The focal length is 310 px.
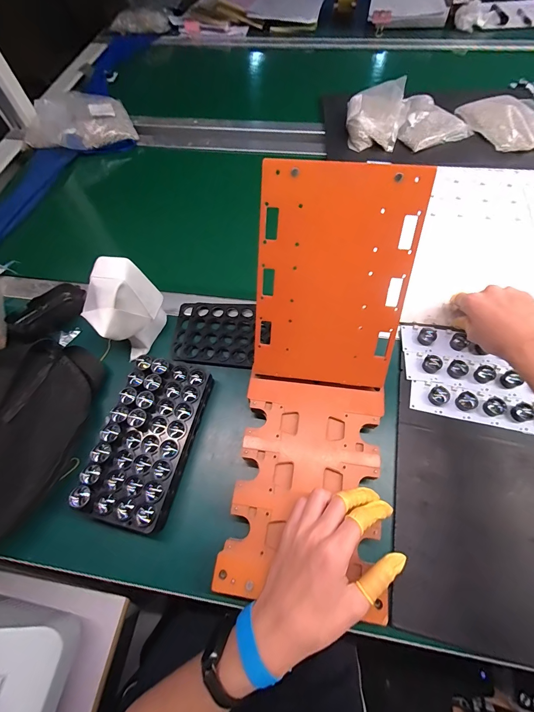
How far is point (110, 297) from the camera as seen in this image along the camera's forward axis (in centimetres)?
38.1

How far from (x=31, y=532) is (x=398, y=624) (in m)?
0.408

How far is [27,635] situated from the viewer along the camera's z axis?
1.316 feet

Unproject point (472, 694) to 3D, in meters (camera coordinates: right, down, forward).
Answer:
(0.433, 0.713, 0.655)

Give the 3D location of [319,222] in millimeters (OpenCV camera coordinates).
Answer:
(54, -136, 316)

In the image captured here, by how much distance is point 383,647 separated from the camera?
2.330 ft

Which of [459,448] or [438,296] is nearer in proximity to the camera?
[459,448]

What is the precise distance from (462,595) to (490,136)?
0.791 metres

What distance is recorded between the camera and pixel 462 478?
0.373m

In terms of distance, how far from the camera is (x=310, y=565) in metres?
0.270

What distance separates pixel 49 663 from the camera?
0.405m

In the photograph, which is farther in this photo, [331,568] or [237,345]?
[237,345]

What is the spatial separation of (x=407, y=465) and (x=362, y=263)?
24.5cm

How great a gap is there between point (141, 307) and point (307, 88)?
3.406 feet

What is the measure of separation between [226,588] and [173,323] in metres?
0.348

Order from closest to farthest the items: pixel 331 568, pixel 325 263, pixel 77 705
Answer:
1. pixel 331 568
2. pixel 325 263
3. pixel 77 705

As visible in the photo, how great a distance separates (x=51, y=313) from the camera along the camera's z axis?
0.486m

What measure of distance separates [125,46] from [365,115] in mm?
872

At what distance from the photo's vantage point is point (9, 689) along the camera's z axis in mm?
378

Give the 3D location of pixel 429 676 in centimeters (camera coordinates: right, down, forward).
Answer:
(34.8, 68.6, 66.4)

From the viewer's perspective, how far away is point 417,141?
0.636 meters

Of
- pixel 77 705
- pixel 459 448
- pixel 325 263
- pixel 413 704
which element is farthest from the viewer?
pixel 413 704

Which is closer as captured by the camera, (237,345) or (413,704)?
(237,345)
